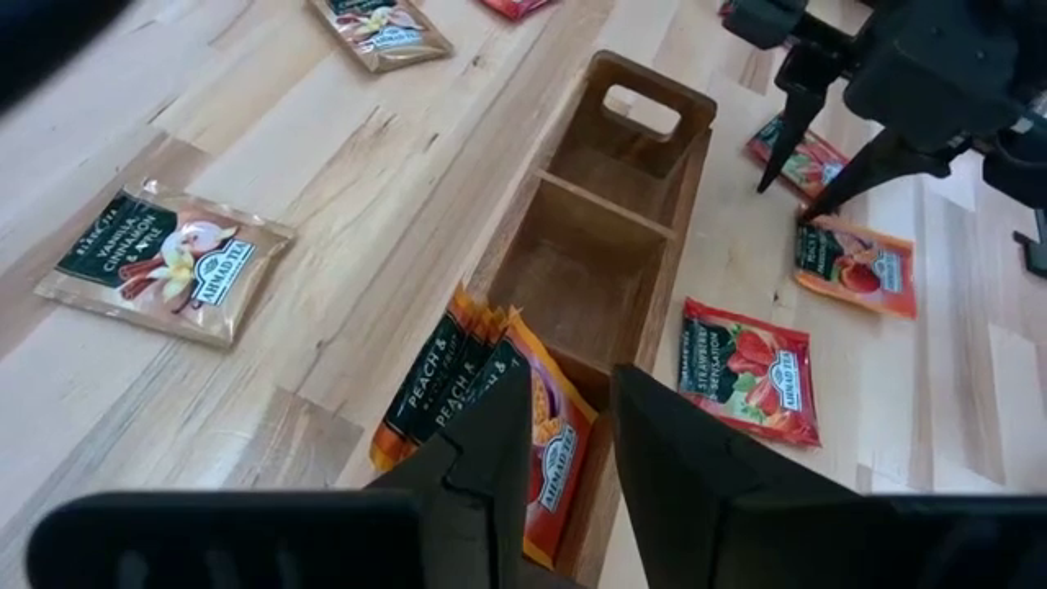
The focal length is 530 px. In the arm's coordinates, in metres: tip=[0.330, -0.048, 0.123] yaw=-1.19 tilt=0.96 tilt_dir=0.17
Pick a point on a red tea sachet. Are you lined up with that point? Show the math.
Red tea sachet: at (853, 260)
Going straight down, the gripper lands at: (465, 513)
Error right in the picture ≈ 0.231 m
Error up in the picture ≈ 0.156 m
Picture right, in the arm's axes = (cos(yaw), sin(yaw)) = (cos(-1.19), sin(-1.19)) = (0.372, -0.928)
Picture up, in the arm's axes = (-sin(yaw), cos(yaw)) = (0.928, 0.372)
Move = error right · picture right + error up · picture up = 0.231 · (0.372, -0.928) + 0.156 · (0.928, 0.372) = (0.231, -0.156) m
Target = tip + move = (0.330, -0.048) + (0.231, -0.156) = (0.561, -0.204) m
Length of the move = √(0.231² + (-0.156)²) = 0.279 m
Lined up (within 0.02 m)? 0.279 ≥ 0.02, so no
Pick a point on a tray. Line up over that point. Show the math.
Tray: at (579, 260)
Going straight down, the gripper lands at: (465, 513)
Error right in the picture ≈ 0.048 m
Error up in the picture ≈ 0.121 m
Picture right, in the arm's axes = (cos(yaw), sin(yaw)) = (cos(-1.19), sin(-1.19)) = (0.372, -0.928)
Picture up, in the arm's axes = (-sin(yaw), cos(yaw)) = (0.928, 0.372)
Move = error right · picture right + error up · picture up = 0.048 · (0.372, -0.928) + 0.121 · (0.928, 0.372) = (0.130, 0.000) m
Target = tip + move = (0.330, -0.048) + (0.130, 0.000) = (0.460, -0.048) m
Length of the move = √(0.130² + 0.000²) = 0.130 m
Lined up already (within 0.02 m)? 0.130 ≥ 0.02, so no
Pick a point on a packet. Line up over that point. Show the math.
Packet: at (743, 357)
Going straight down, the gripper lands at: (465, 513)
Error right in the picture ≈ 0.138 m
Error up in the picture ≈ 0.081 m
Picture right, in the arm's axes = (cos(yaw), sin(yaw)) = (cos(-1.19), sin(-1.19)) = (0.372, -0.928)
Picture up, in the arm's axes = (-sin(yaw), cos(yaw)) = (0.928, 0.372)
Move = error right · picture right + error up · picture up = 0.138 · (0.372, -0.928) + 0.081 · (0.928, 0.372) = (0.127, -0.098) m
Target = tip + move = (0.330, -0.048) + (0.127, -0.098) = (0.457, -0.146) m
Length of the move = √(0.127² + (-0.098)²) = 0.160 m
Lined up already (within 0.02 m)? 0.160 ≥ 0.02, so no
